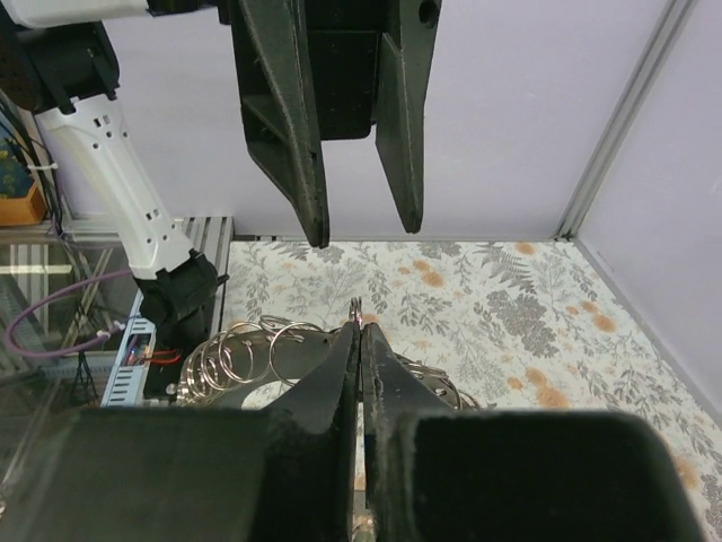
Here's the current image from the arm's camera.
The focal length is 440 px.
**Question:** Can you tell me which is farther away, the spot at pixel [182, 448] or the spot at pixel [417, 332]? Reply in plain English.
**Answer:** It would be the spot at pixel [417, 332].

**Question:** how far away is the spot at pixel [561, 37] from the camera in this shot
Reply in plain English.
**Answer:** I'd say 72.0 cm.

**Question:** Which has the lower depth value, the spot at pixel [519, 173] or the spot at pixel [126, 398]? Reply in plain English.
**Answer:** The spot at pixel [126, 398] is closest.

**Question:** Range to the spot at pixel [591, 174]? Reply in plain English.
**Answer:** Its depth is about 89.2 cm.

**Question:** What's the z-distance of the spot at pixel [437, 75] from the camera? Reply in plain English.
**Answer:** That's 73.4 cm.

